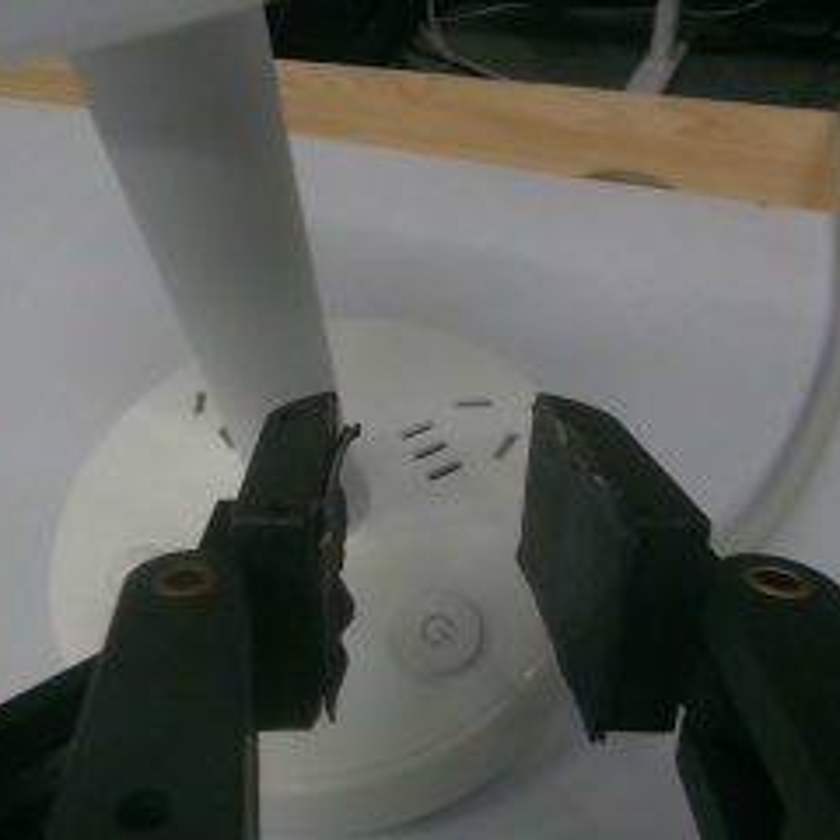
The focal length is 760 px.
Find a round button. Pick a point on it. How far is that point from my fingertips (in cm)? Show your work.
Where the fingertips would meet: at (419, 463), depth ≈ 11.2 cm
Round button: at (435, 624), depth ≈ 13.9 cm
Forward = object depth - fingertip depth = 13.9 - 11.2 = 2.7 cm
Right of the fingertips ≈ 0.5 cm
Down from the fingertips ≈ 3.1 cm
Distance = √(forward² + right² + down²) = √(2.7² + 0.5² + 3.1²) = 4.1 cm
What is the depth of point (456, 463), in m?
0.163
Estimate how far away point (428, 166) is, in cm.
29.1
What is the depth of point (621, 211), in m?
0.259
